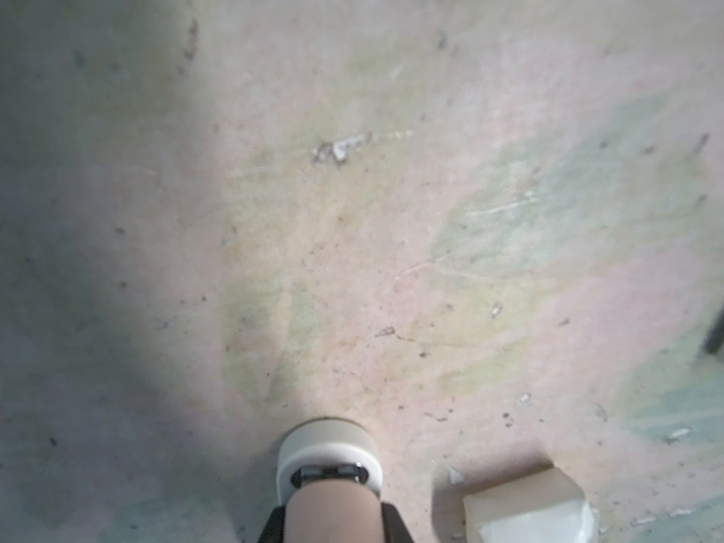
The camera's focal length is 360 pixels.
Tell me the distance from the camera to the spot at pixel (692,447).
101 mm
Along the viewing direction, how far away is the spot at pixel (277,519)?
79 mm
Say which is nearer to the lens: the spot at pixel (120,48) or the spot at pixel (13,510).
The spot at pixel (120,48)
